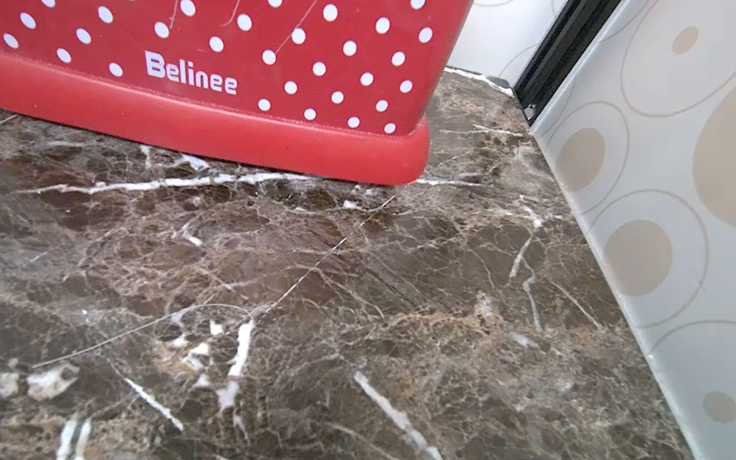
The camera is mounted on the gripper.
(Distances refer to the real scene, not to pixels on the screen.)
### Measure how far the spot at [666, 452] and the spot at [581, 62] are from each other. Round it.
35cm

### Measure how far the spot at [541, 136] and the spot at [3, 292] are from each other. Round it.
49cm

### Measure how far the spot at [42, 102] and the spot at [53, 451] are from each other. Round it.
16cm

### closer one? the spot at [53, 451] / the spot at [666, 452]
The spot at [53, 451]

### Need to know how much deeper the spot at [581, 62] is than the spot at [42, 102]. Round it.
24cm

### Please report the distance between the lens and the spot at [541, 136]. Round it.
47cm

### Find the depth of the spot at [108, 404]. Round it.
14cm

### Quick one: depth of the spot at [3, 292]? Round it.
15cm

